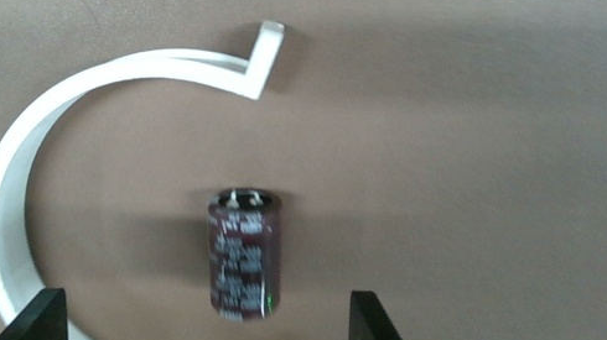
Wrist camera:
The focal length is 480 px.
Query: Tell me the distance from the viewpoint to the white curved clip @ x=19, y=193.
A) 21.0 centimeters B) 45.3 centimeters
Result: A
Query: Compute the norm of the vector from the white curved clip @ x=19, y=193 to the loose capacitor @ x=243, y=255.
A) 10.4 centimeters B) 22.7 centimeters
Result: A
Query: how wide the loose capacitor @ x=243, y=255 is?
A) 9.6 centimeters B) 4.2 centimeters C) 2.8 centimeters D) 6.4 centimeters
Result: C
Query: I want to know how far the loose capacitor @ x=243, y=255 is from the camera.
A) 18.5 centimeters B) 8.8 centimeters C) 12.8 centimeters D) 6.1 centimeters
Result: A
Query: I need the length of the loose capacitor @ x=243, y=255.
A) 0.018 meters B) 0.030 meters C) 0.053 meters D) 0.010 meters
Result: C
